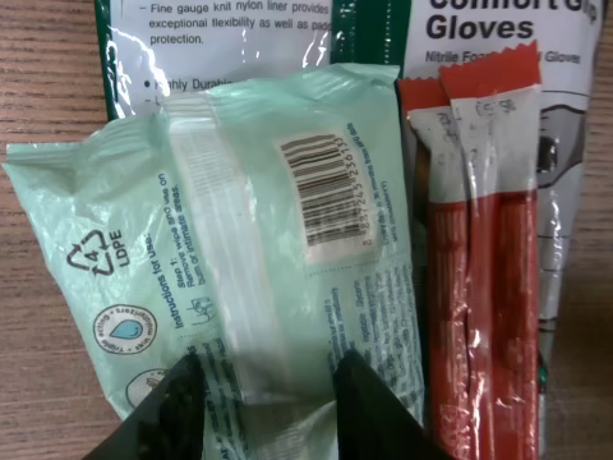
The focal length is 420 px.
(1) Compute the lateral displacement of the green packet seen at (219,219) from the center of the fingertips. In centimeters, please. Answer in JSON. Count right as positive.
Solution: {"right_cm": -1.0}
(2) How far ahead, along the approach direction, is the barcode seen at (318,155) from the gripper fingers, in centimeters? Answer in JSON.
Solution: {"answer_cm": 1.4}
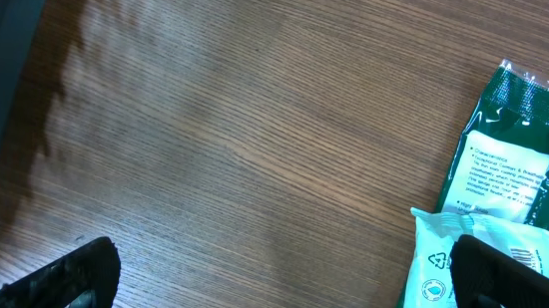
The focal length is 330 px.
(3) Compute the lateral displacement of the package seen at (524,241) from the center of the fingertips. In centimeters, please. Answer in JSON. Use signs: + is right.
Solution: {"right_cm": 13.7}
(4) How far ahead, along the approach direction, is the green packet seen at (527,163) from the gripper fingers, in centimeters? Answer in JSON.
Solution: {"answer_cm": 10.3}
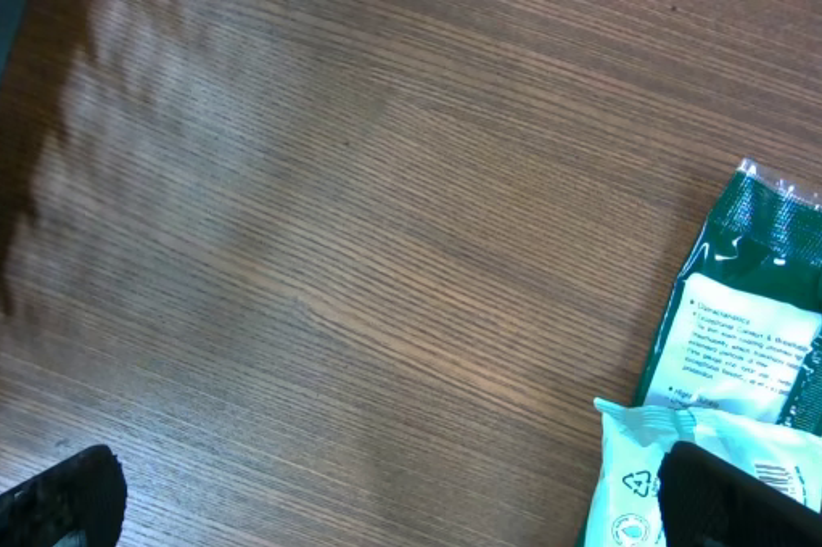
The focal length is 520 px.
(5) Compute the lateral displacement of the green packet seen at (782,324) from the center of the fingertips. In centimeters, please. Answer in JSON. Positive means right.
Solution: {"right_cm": 15.0}
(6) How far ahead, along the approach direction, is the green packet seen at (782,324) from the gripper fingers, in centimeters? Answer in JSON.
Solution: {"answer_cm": 10.3}
